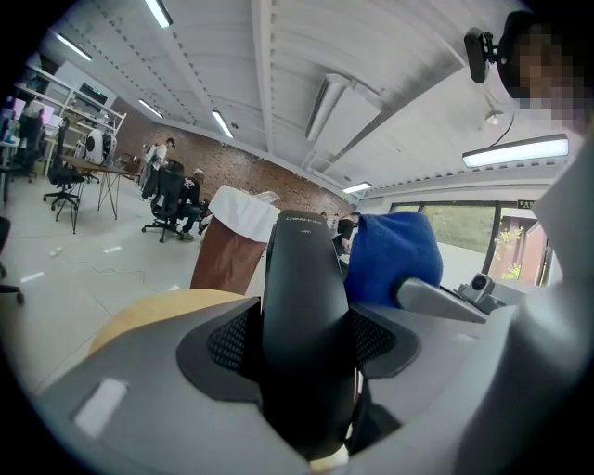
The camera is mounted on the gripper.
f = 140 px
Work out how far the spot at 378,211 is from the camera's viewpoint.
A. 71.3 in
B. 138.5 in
B.
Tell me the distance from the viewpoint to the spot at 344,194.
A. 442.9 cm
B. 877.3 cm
A.
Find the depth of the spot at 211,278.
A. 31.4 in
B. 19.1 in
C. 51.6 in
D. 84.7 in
A.
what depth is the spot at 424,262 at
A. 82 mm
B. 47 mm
A.
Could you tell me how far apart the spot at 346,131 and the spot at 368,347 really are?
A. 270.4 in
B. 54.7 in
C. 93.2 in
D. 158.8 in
C.
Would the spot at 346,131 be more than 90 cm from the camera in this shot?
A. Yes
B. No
A.
